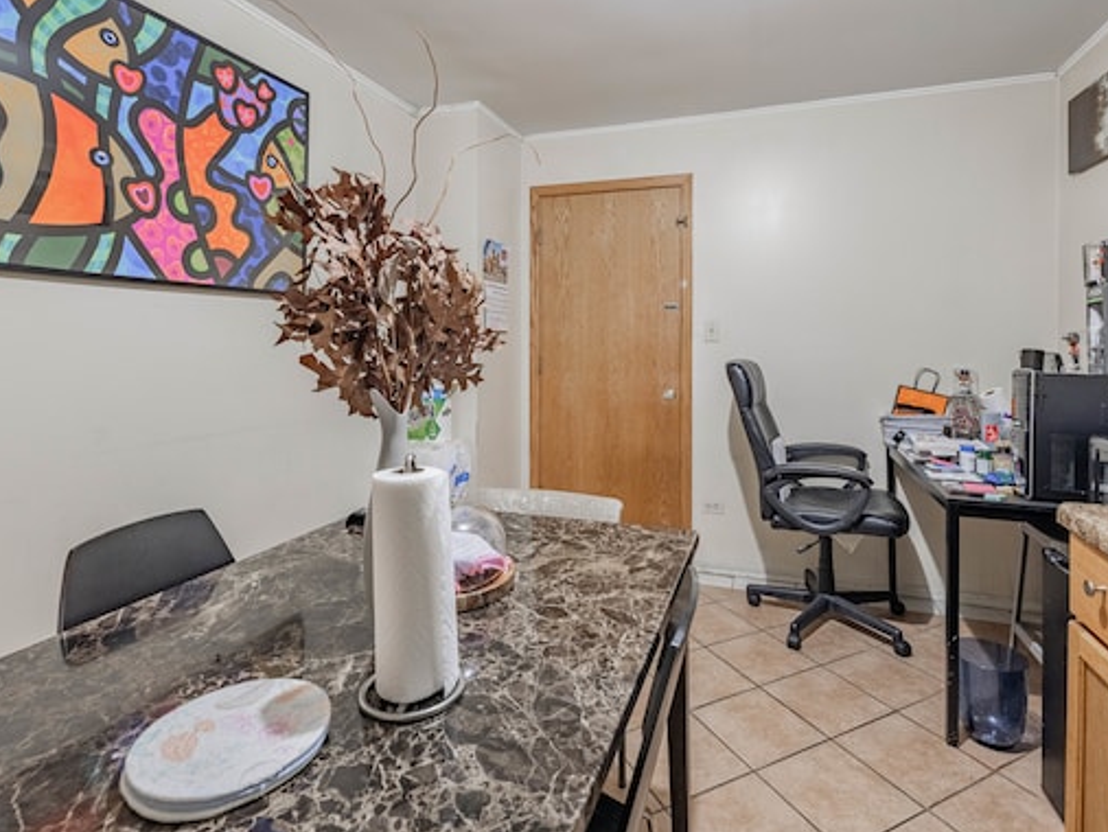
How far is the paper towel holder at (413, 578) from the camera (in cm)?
76.6
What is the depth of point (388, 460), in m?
0.854
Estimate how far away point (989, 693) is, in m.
1.869
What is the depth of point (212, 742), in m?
0.666
